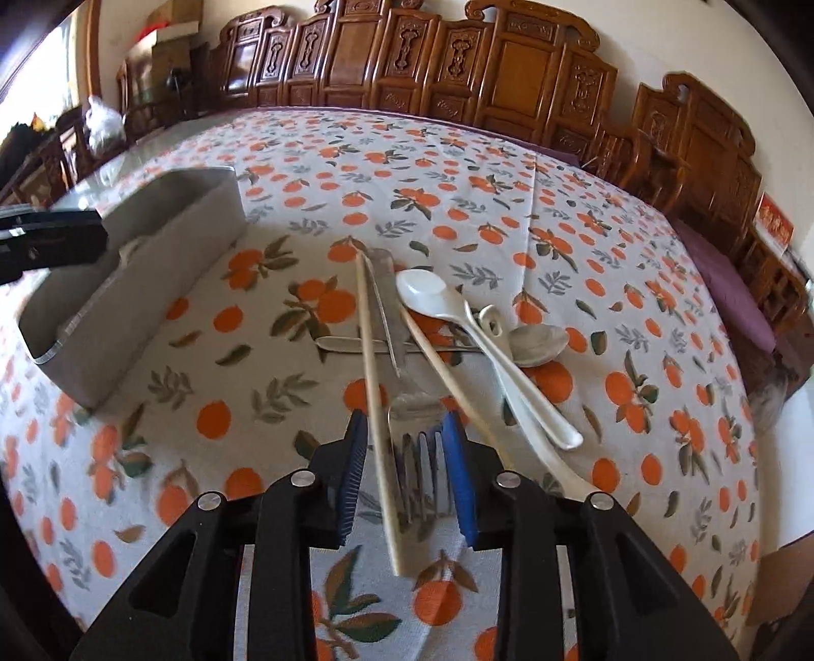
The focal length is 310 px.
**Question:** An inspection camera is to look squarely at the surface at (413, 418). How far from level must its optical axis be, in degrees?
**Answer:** 89

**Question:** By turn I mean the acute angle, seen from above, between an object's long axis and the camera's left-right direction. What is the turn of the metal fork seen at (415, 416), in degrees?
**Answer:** 81

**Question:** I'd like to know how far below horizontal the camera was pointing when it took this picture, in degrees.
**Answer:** 50

